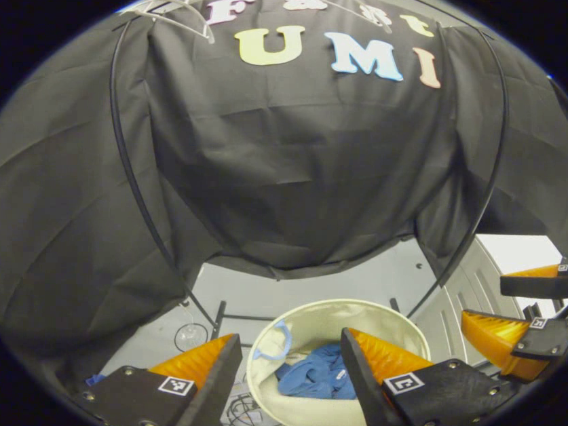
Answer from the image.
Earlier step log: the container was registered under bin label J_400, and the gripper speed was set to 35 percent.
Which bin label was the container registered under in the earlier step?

Bin label J_400.

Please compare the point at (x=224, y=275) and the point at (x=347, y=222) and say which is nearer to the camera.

the point at (x=347, y=222)

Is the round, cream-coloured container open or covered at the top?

It is open at the top.

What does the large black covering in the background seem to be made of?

It seems to be made of fabric.

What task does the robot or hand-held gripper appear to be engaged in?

It appears to be handling blue items in a round, cream-coloured container.

